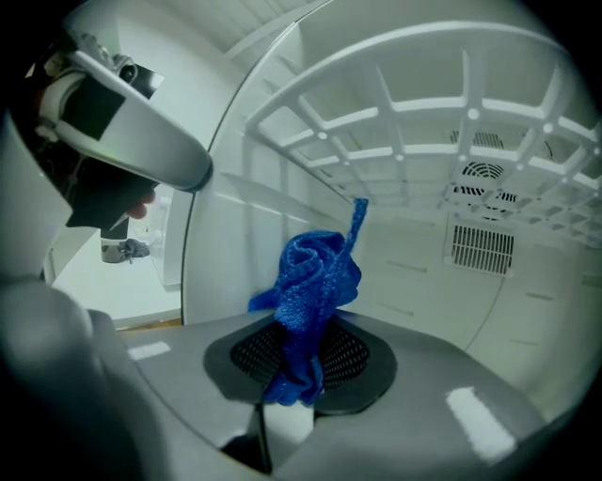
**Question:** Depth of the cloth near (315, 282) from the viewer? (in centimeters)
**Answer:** 8.4 centimeters.

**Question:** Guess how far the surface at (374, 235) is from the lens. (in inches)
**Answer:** 7.8 inches.

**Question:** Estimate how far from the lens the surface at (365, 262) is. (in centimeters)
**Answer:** Estimated at 20.2 centimeters.

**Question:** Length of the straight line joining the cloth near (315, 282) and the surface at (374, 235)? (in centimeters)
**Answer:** It's about 15.5 centimeters.

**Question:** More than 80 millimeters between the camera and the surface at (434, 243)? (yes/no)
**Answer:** yes

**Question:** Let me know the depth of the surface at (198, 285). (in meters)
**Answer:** 0.068 meters or so.

